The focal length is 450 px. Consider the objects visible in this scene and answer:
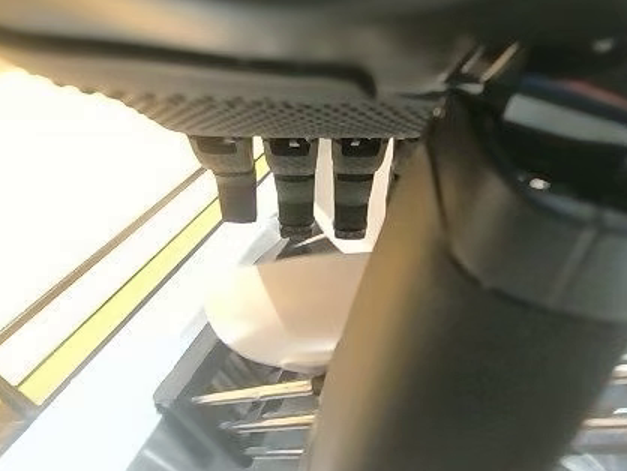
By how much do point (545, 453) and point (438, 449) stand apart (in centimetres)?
1.5

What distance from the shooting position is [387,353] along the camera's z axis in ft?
0.211

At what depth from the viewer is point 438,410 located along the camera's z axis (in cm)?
6.3

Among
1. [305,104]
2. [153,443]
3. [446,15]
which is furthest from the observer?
[153,443]

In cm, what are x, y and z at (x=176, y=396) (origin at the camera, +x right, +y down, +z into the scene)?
(-10.3, 12.2, 34.8)

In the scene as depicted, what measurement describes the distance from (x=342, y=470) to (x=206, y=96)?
64 mm

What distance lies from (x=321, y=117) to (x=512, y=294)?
3.9 centimetres

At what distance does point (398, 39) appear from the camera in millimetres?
52

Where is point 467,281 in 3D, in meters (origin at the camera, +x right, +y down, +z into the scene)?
(0.019, 0.006, 0.055)

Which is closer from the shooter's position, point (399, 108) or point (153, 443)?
point (399, 108)

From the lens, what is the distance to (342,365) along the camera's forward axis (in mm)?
74

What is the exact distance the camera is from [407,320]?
0.061 meters

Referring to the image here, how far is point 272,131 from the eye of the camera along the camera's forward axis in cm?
8.1

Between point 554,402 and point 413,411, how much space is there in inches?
0.75

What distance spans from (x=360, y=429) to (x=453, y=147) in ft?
0.148

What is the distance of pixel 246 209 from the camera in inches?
5.63

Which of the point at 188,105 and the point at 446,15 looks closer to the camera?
the point at 446,15

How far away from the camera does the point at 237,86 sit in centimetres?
6.5

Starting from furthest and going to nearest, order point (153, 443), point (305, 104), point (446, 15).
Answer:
1. point (153, 443)
2. point (305, 104)
3. point (446, 15)

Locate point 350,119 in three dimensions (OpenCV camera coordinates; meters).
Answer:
(0.006, -0.018, 0.072)

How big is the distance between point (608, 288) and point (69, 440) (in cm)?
39.5

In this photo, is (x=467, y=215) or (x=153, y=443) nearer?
(x=467, y=215)

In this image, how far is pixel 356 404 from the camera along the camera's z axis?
71 millimetres
